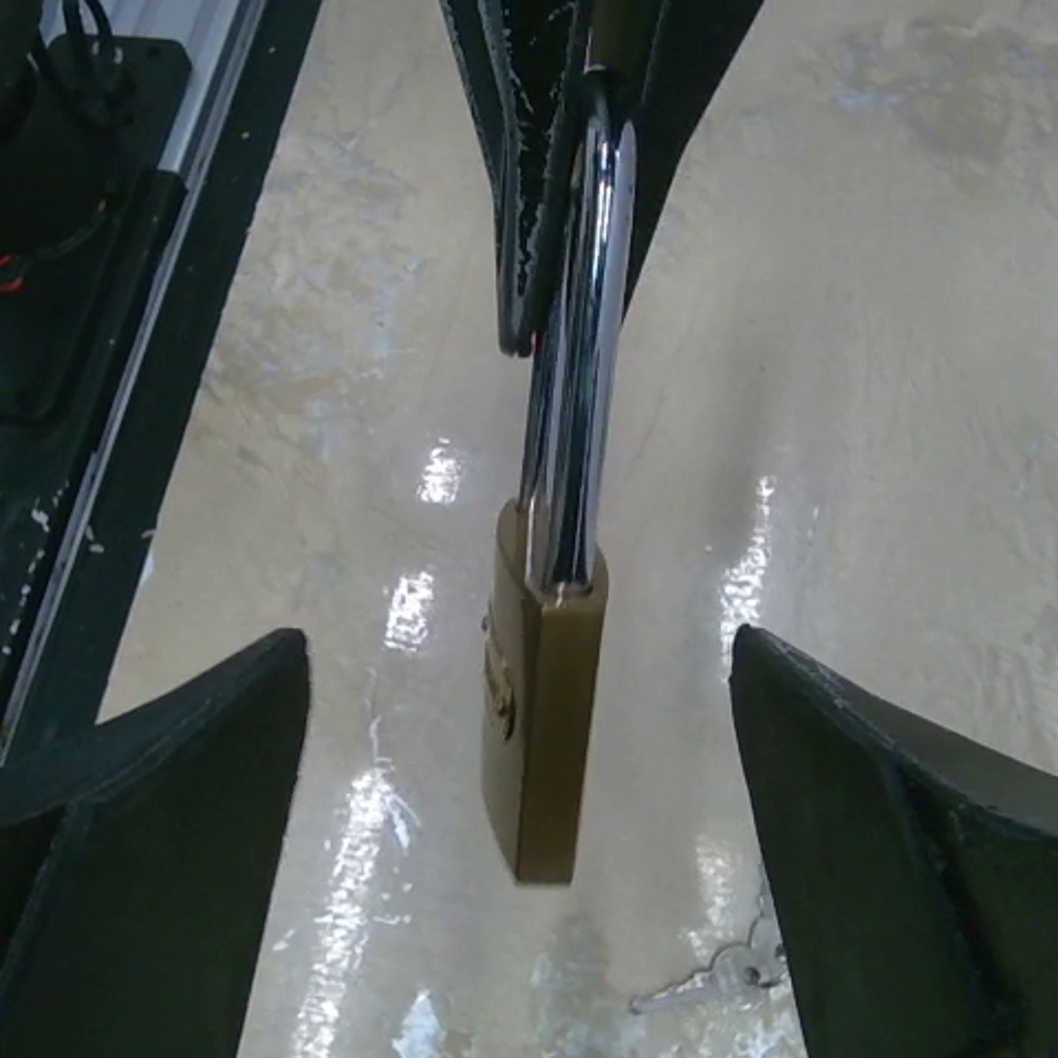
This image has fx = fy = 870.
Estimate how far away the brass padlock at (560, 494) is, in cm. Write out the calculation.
True size ≈ 10.9 cm
Endpoints: (515, 872), (608, 93)
Size in the image = √((608 − 515)² + (872 − 93)²) = 785 px
Distance from the camera = focal length × true size / size in the image = 870 × 10.9 / 785 = 12.1 cm
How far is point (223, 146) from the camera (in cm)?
40.1
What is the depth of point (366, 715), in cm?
30.9
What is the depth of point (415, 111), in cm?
39.4
